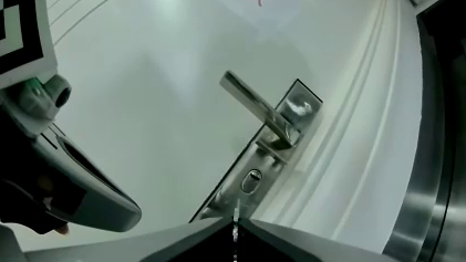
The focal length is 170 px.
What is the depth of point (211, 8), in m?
0.290
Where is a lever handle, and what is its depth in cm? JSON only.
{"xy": [231, 82], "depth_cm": 20.0}
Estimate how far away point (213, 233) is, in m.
0.086
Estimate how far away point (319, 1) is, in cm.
37.9
